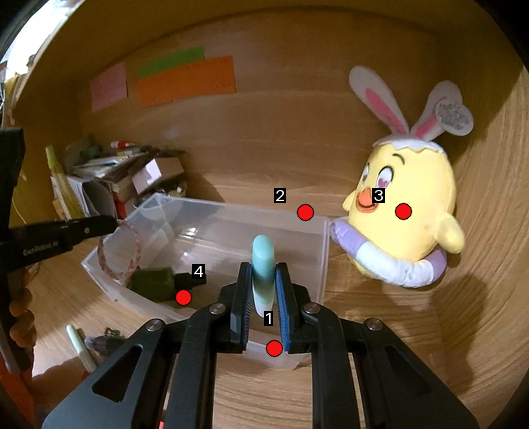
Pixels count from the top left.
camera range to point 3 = 16 centimetres
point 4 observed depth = 23 centimetres
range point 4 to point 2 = 25 centimetres
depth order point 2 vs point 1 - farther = Point 2
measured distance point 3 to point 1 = 17 centimetres
